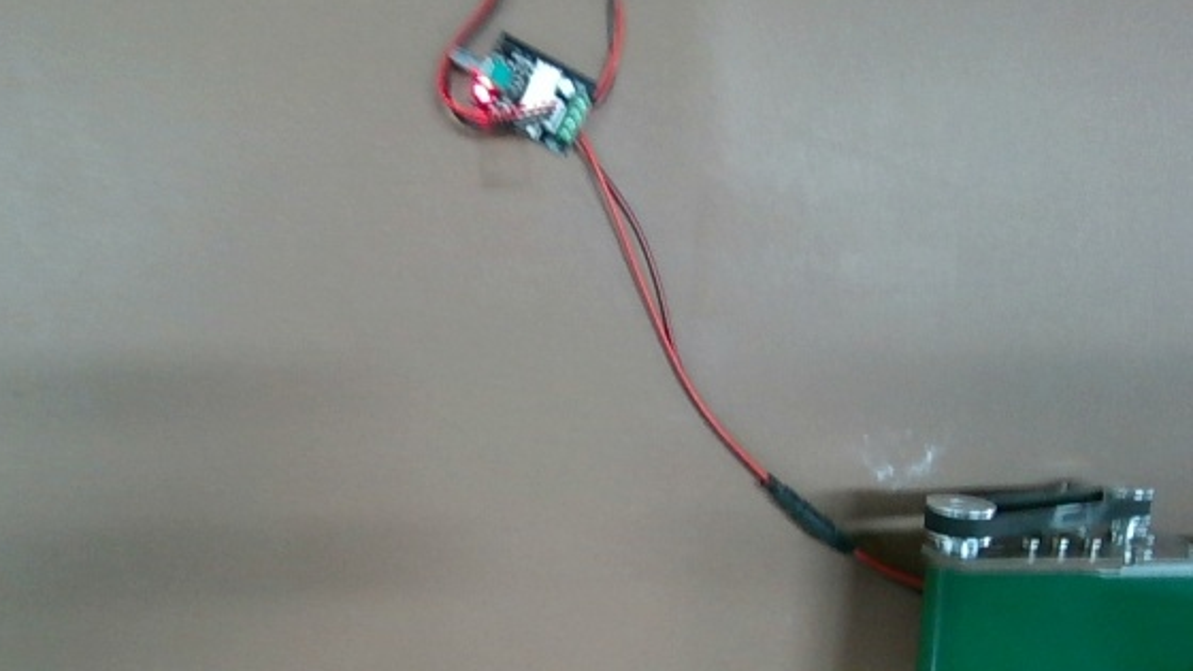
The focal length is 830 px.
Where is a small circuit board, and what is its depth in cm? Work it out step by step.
Location: (537, 92)
Opposite edges: (478, 66), (582, 120)
Span in pixels = sqrt((582 - 478)^2 + (120 - 66)^2) = 117 px
Real span ≈ 5.2 cm
Depth = focal length * real span / span in pixels = 830 * 5.2 / 117 = 36.9 cm
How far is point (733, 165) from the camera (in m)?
0.39
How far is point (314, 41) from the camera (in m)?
0.37
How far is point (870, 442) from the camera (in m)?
0.41
